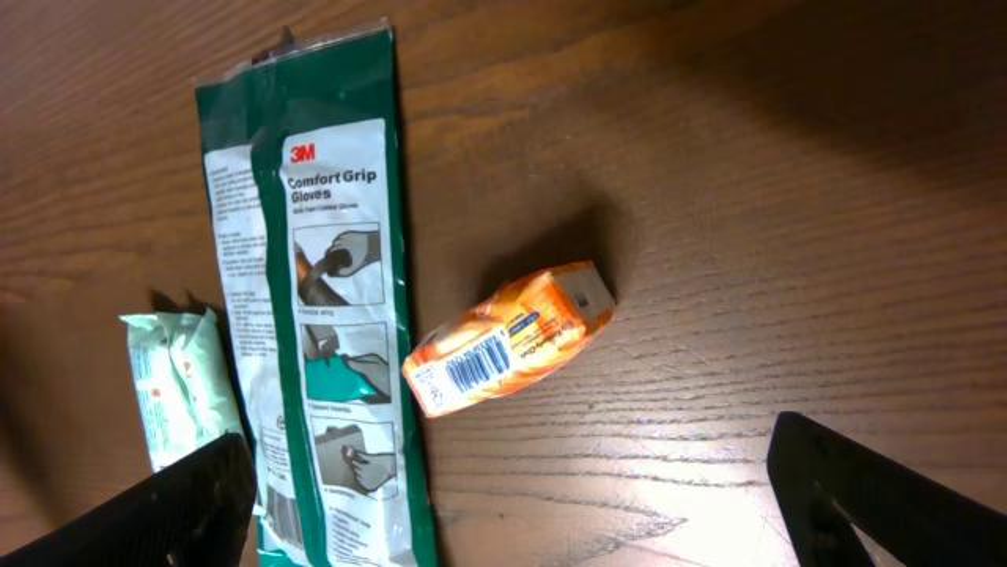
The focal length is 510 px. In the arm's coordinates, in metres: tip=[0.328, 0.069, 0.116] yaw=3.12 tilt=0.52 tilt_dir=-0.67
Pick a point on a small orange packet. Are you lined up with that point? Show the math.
Small orange packet: pixel (520, 336)
Going straight down, the gripper lands at: (628, 332)
Gap right in the image ~ -0.026 m
Gap up in the image ~ 0.007 m
Image right, in the arm's axes = (cos(yaw), sin(yaw)) = (cos(3.12), sin(3.12)) = (-1.000, 0.022)
Image up, in the arm's axes = (-sin(yaw), cos(yaw)) = (-0.022, -1.000)
Move = gap right * image right + gap up * image up = -0.026 * (-1.000, 0.022) + 0.007 * (-0.022, -1.000) = (0.026, -0.008) m
New position = tip + move = (0.328, 0.069) + (0.026, -0.008) = (0.354, 0.061) m
Distance to move = sqrt(0.026**2 + (-0.008)**2) = 0.027 m
Lined up (within 0.02 m)? 0.027 >= 0.02, so no
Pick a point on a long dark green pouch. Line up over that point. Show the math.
Long dark green pouch: pixel (299, 109)
Going straight down, the gripper lands at: (628, 332)
Gap right in the image ~ -0.162 m
Gap up in the image ~ 0.100 m
Image right, in the arm's axes = (cos(yaw), sin(yaw)) = (cos(3.12), sin(3.12)) = (-1.000, 0.022)
Image up, in the arm's axes = (-sin(yaw), cos(yaw)) = (-0.022, -1.000)
Move = gap right * image right + gap up * image up = -0.162 * (-1.000, 0.022) + 0.100 * (-0.022, -1.000) = (0.160, -0.104) m
New position = tip + move = (0.328, 0.069) + (0.160, -0.104) = (0.488, -0.035) m
Distance to move = sqrt(0.160**2 + (-0.104)**2) = 0.191 m
Lined up before the move (within 0.02 m)? 0.191 >= 0.02, so no
